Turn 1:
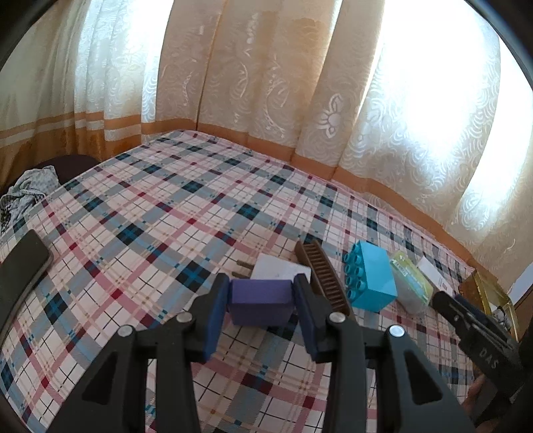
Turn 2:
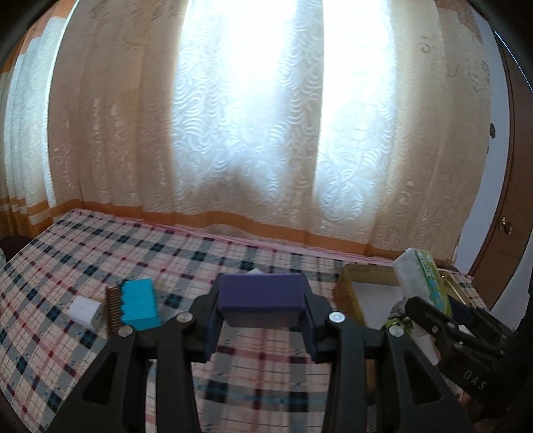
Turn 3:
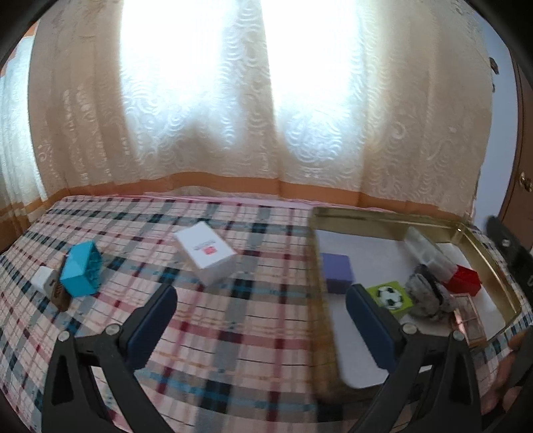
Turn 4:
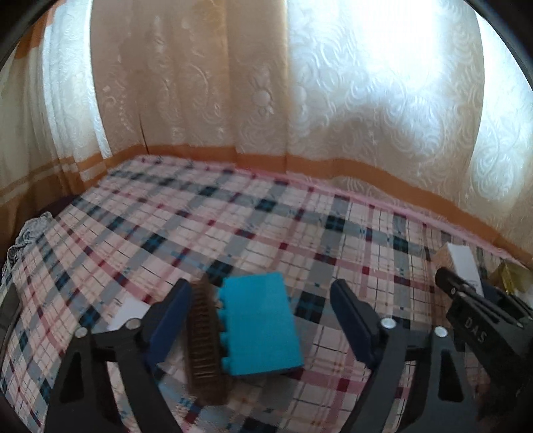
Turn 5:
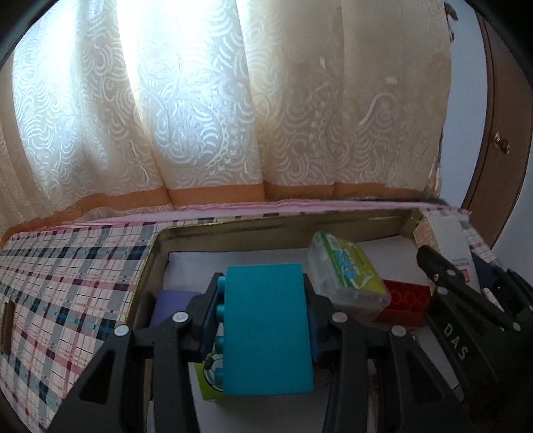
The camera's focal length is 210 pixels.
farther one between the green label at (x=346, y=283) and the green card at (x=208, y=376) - The green label.
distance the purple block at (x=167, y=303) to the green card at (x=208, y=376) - 7.2cm.
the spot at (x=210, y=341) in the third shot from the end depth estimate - 14.6cm.
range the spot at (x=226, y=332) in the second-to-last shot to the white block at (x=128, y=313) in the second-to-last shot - 7.8cm.
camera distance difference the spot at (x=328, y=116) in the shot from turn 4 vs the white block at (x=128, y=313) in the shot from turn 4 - 10.6cm.
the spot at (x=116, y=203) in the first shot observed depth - 19.6cm.
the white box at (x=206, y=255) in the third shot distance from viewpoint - 19.7cm.
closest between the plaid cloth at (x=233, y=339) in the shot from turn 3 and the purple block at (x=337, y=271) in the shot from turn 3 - The plaid cloth.
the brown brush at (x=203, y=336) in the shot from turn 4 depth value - 11.6cm.
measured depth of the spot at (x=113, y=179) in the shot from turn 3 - 36.1cm.
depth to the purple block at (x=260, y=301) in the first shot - 10.1cm.
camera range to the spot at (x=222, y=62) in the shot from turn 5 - 15.8cm.
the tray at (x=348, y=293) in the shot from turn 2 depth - 24.9cm.
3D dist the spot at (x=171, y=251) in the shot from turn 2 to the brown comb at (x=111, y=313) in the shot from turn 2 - 16.7cm.
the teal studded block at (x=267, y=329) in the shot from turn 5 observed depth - 8.0cm.
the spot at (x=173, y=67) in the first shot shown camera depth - 29.7cm.
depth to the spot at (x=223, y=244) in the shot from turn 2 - 37.9cm.
